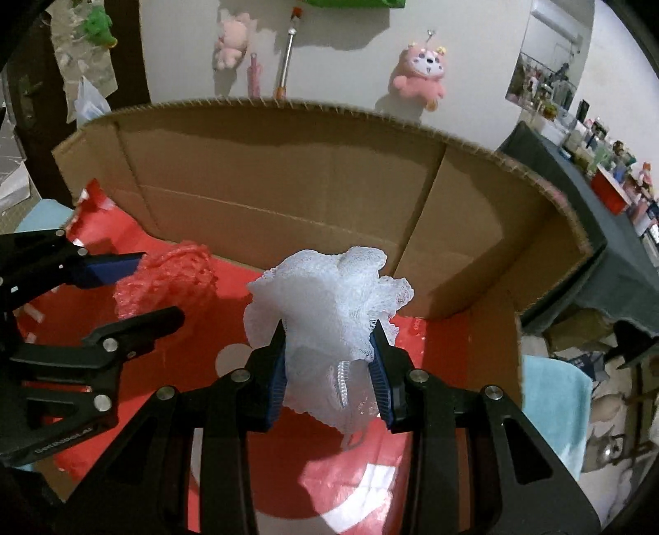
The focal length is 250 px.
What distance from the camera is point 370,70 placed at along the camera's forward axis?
0.726m

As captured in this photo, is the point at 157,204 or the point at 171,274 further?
the point at 157,204

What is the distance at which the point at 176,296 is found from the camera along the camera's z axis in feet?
0.406

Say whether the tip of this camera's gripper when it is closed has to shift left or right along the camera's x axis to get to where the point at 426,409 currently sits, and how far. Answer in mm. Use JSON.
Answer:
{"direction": "right", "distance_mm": 27}

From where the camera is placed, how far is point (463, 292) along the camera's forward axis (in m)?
0.150

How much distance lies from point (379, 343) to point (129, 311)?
5.18 inches

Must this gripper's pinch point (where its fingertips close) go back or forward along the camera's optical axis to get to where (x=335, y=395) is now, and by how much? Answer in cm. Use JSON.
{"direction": "back", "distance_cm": 2.8}

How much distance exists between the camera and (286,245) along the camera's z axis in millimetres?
166

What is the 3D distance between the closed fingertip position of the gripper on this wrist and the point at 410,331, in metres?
0.082

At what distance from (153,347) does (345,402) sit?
0.097m

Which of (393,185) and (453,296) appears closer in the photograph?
(393,185)

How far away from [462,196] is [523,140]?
916mm

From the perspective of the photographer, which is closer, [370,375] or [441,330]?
[370,375]

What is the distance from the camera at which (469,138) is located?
804mm

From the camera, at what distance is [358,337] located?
0.102 meters

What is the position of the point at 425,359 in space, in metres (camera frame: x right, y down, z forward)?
(0.072, 0.071, 0.167)

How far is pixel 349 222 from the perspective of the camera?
13.5 cm

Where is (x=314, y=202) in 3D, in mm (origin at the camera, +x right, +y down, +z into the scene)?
(-7, -31, 131)

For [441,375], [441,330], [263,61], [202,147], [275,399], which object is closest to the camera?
[275,399]

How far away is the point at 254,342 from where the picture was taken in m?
0.125

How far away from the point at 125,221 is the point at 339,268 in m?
0.218

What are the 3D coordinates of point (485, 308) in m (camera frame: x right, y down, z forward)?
(0.103, 0.030, 0.140)

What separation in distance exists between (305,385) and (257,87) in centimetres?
112.7

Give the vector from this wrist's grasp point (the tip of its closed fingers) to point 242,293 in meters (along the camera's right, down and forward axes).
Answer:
(-0.066, -0.013, 0.058)

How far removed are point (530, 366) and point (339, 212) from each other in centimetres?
22.5

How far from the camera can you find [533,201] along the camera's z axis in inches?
3.38

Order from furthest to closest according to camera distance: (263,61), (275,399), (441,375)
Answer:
(263,61)
(441,375)
(275,399)
